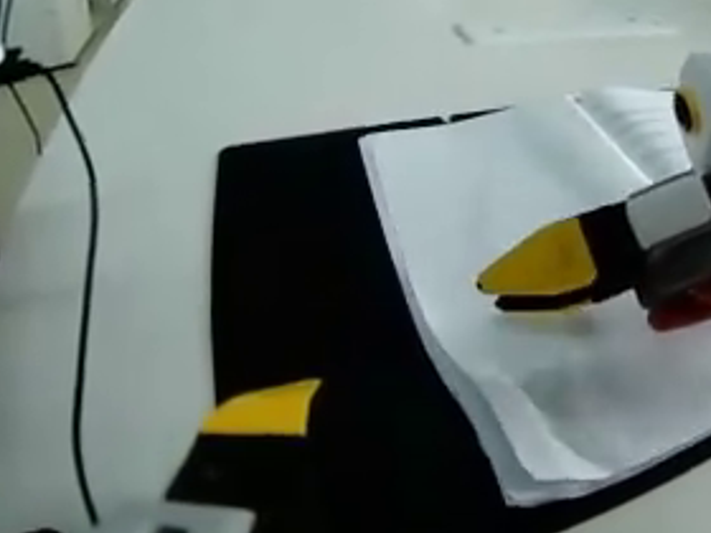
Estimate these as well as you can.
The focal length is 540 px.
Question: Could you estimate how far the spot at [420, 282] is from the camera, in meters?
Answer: ~0.301 meters

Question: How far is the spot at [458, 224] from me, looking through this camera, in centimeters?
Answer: ~33.0 centimeters

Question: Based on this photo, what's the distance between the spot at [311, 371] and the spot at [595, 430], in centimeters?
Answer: ~13.8 centimeters

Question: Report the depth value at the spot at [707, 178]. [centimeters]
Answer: ~18.9 centimeters

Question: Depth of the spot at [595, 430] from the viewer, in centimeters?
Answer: ~22.3 centimeters

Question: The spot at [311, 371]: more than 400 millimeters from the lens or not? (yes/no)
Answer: no

